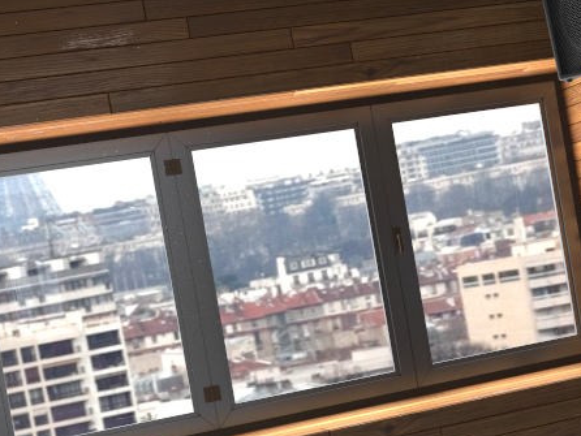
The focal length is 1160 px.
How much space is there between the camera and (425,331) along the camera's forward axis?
5.41 m

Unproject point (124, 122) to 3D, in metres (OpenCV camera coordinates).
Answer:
(-0.70, -0.40, 4.98)

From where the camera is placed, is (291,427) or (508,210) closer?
(291,427)

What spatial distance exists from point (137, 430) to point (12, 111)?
1479 mm

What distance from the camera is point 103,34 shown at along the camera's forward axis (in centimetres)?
471

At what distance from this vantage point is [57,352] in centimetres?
503

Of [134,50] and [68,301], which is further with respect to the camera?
[68,301]

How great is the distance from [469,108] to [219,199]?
4.26 ft

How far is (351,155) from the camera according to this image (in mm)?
5407

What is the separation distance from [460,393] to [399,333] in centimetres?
41

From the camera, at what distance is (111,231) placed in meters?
5.12

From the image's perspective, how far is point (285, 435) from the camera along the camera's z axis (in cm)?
486

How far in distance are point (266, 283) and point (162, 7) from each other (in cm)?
131

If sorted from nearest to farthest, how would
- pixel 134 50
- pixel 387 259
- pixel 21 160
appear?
pixel 134 50 → pixel 21 160 → pixel 387 259

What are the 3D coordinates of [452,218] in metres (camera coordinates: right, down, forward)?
(0.78, 0.00, 5.50)

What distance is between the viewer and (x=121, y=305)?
16.8 feet

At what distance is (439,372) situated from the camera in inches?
213

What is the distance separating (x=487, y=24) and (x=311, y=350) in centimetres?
166

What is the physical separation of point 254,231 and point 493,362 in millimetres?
1312

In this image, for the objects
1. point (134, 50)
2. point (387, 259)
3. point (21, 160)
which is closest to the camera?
point (134, 50)

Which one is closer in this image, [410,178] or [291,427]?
[291,427]

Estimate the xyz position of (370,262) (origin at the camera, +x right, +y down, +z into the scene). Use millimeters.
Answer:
(375, 208, 5385)

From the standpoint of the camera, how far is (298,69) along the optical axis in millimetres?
4895
